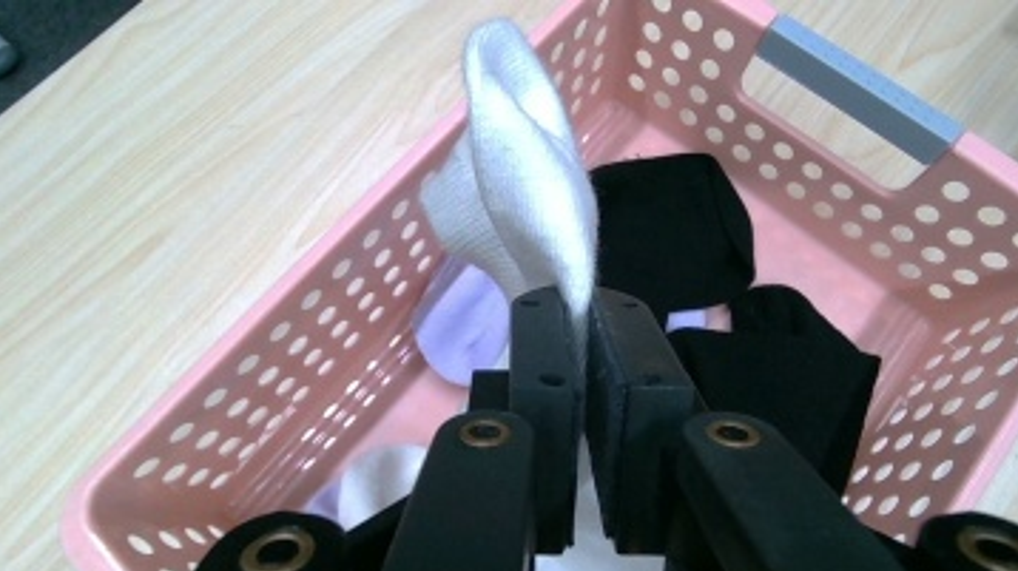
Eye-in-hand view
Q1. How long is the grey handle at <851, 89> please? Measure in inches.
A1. Approximately 3.1 inches.

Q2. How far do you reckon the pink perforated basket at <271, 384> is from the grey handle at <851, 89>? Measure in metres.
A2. That's roughly 0.242 metres.

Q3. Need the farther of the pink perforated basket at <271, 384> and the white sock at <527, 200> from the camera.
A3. I think the pink perforated basket.

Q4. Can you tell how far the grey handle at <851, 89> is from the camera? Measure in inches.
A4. 8.9 inches from the camera.

